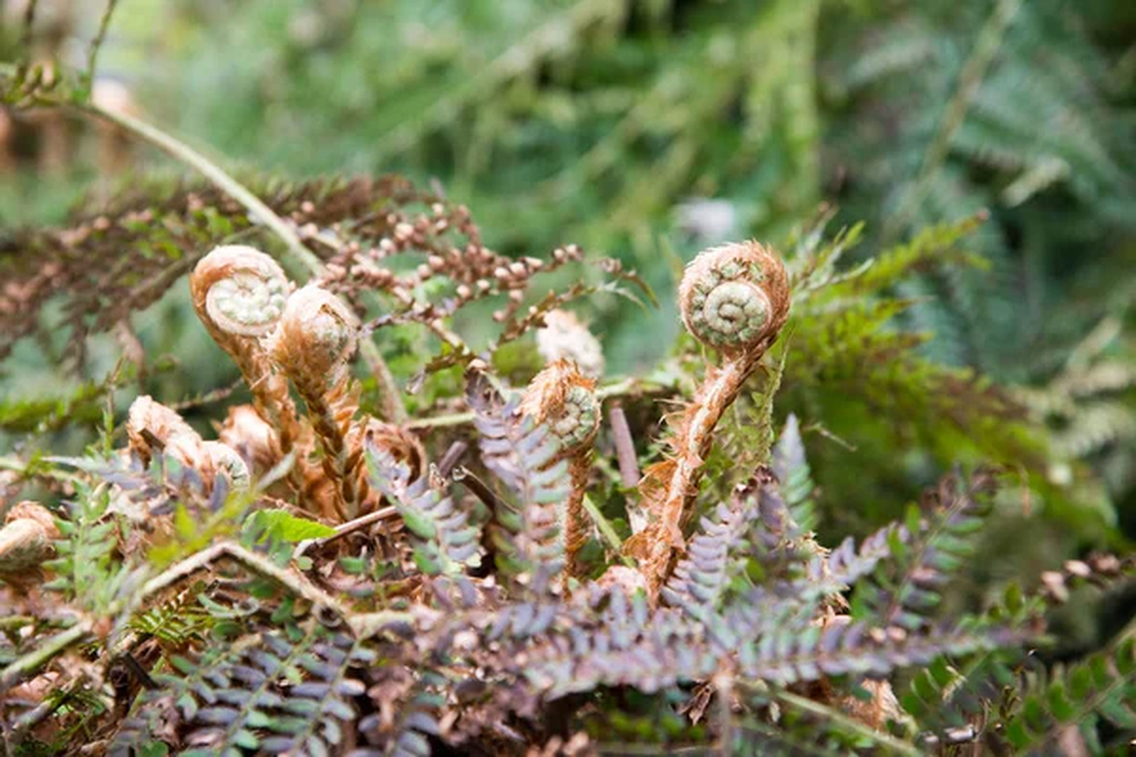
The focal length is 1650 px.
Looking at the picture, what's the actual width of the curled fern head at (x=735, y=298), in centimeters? 3.6 centimeters
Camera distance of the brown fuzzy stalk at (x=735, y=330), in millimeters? 529 millimeters
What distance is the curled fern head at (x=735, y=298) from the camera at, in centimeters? 52.5 centimeters
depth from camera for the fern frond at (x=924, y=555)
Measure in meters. 0.476 meters
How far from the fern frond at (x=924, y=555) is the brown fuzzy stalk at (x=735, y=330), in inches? 3.9 inches
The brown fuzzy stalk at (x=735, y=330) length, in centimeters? 11.9 centimeters
